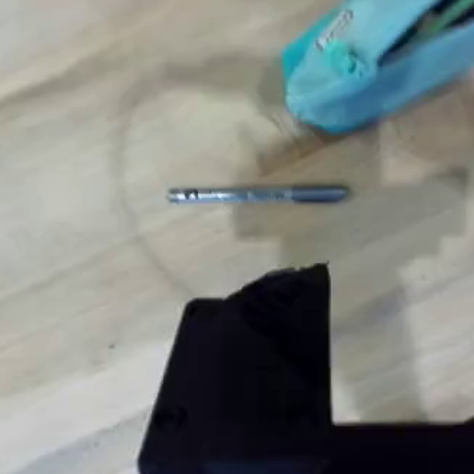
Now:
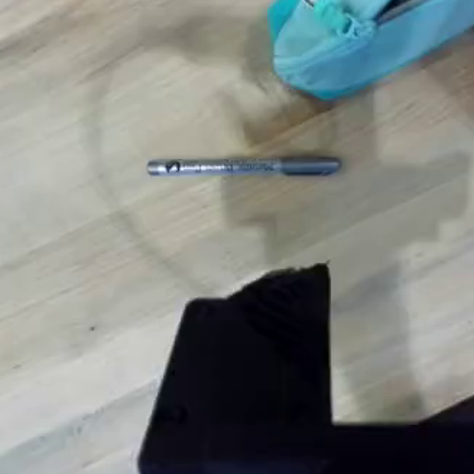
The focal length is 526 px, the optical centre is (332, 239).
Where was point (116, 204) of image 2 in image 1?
[137, 229]
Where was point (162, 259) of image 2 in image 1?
[179, 281]
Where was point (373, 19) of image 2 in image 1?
[376, 61]
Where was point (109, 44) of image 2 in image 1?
[135, 82]
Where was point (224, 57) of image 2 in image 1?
[241, 95]
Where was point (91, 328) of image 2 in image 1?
[111, 346]
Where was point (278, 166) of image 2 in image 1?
[289, 194]
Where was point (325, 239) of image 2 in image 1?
[333, 262]
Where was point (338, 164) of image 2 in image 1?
[346, 191]
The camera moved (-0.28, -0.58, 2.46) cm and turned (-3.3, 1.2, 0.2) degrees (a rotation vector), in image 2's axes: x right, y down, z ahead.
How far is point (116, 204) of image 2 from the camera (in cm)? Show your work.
Match in image 1: (137, 229)
Lens distortion: small
With the camera's turn undone = (137, 229) rotated by (3.3, -1.2, -0.2) degrees = (124, 199)
Shift in x = 124 - 116 = 8 px, too small to triangulate
Depth ~ 39.7 cm
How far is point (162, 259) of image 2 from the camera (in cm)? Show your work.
Match in image 1: (179, 281)
Lens distortion: small
With the camera's turn undone = (179, 281) rotated by (3.3, -1.2, -0.2) degrees = (168, 251)
Shift in y = 251 - 259 = -8 px, too small to triangulate
Depth ~ 41.2 cm
